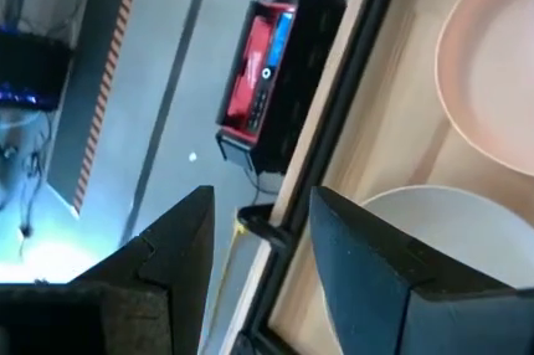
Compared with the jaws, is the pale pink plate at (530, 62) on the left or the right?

Right

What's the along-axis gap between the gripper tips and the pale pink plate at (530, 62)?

8.8in

